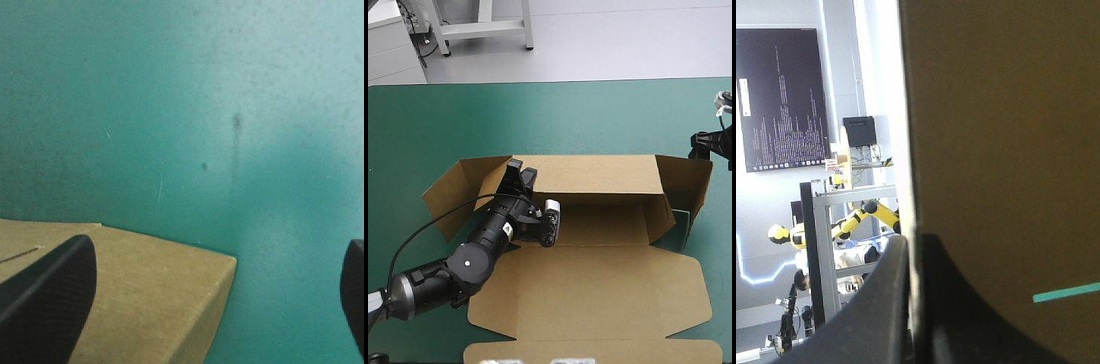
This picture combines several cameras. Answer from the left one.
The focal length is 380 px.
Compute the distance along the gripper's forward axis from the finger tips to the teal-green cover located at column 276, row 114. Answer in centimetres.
13.5 cm

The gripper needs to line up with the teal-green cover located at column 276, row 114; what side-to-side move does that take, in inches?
right by 1.5 in

